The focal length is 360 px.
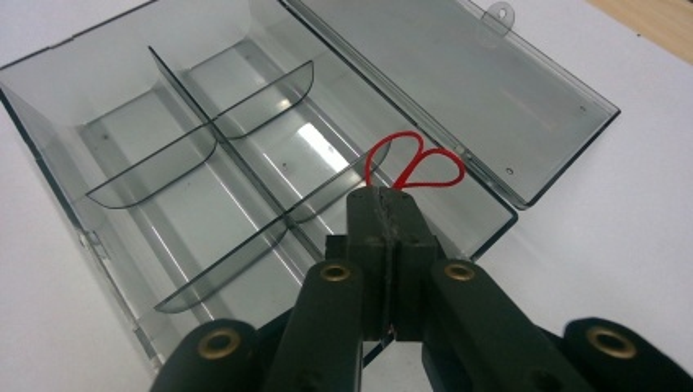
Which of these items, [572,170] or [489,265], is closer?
[489,265]

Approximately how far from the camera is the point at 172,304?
13.9 cm

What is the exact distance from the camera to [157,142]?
18.9 centimetres

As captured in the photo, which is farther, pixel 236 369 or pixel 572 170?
pixel 572 170

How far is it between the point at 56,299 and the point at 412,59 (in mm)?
218

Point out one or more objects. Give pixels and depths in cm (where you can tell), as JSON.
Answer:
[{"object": "box", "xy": [203, 164], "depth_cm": 18.2}, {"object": "red rubber band", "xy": [414, 167]}]

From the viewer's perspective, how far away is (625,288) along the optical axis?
0.16m

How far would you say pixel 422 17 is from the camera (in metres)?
0.23

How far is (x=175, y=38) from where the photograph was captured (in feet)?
0.62

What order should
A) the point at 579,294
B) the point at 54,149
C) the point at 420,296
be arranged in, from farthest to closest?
the point at 54,149
the point at 579,294
the point at 420,296

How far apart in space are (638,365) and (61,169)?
0.738ft

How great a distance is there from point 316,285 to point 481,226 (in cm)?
12.7

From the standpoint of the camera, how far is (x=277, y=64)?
0.21 m

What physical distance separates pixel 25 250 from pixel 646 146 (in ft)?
1.05

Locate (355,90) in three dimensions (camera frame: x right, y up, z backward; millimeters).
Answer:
(5, 59, -201)

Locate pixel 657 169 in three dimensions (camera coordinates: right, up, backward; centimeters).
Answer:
(16.7, 1.4, -18.8)

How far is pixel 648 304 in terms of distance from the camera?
0.16 m

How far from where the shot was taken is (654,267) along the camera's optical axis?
0.17 metres
